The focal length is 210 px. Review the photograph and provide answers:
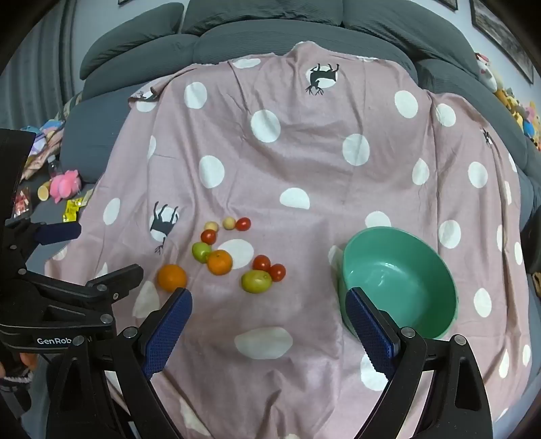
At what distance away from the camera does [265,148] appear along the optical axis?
420 millimetres

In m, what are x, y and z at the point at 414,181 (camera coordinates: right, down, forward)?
(0.367, -0.128, 0.426)

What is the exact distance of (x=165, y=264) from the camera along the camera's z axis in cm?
31.5

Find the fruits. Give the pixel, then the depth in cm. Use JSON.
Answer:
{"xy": [255, 281], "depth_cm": 29.9}

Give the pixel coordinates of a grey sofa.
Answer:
(270, 30)

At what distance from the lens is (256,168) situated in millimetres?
455

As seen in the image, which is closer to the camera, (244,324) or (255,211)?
(244,324)

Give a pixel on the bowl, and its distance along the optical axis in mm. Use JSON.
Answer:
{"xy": [399, 280], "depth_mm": 323}

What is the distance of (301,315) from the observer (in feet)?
0.91

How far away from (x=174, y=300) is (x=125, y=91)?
0.79 metres

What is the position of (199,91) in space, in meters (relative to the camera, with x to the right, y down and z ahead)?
(-0.162, -0.326, 0.385)

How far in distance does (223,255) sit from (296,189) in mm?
236

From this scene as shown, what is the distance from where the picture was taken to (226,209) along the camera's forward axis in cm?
42.3

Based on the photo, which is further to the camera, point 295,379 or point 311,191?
point 311,191

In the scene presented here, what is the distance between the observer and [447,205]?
0.38m

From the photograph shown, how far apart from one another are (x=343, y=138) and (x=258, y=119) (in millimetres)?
185

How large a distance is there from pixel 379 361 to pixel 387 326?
0.01 m

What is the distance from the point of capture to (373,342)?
7.1cm

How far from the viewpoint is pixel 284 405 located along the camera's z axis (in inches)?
7.11

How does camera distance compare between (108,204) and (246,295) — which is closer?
(246,295)
